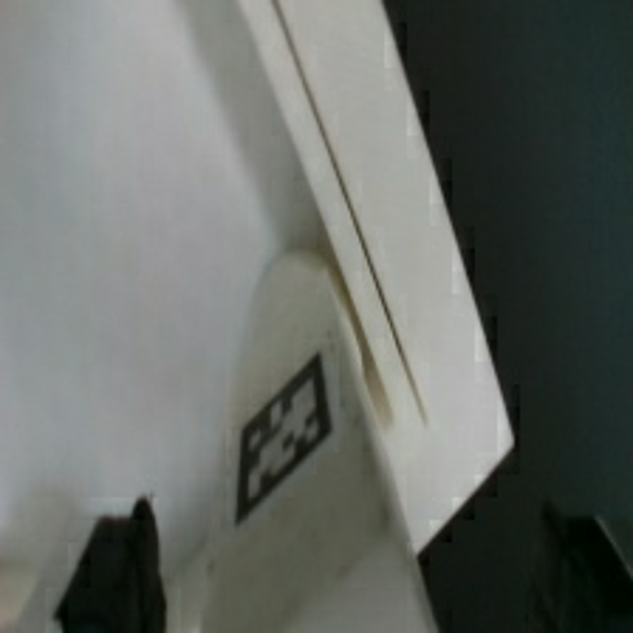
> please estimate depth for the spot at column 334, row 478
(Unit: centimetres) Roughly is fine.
7 centimetres
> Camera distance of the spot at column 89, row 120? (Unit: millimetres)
128 millimetres
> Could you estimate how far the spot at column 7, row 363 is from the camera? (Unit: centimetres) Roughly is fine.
14 centimetres
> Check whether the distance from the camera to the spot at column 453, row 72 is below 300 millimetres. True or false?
true
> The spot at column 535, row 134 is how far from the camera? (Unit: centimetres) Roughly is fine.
15 centimetres
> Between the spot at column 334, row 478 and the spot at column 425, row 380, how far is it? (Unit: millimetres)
63 millimetres
